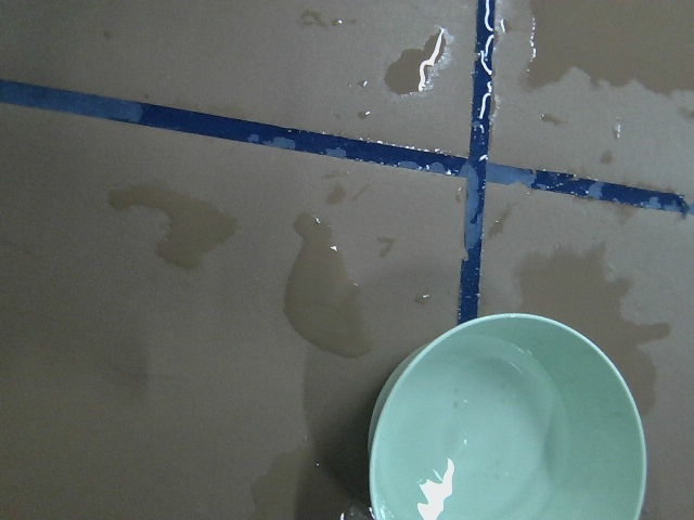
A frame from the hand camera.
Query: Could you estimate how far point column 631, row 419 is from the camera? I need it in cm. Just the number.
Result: 21.1
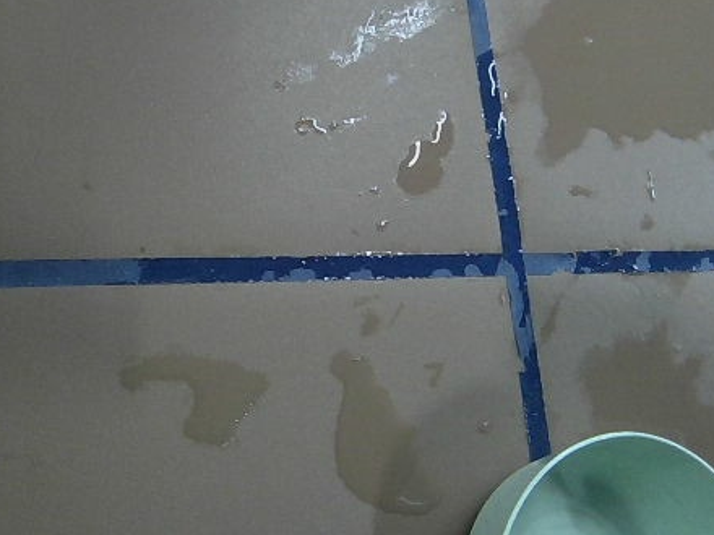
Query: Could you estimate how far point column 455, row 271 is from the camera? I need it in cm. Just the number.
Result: 32.3
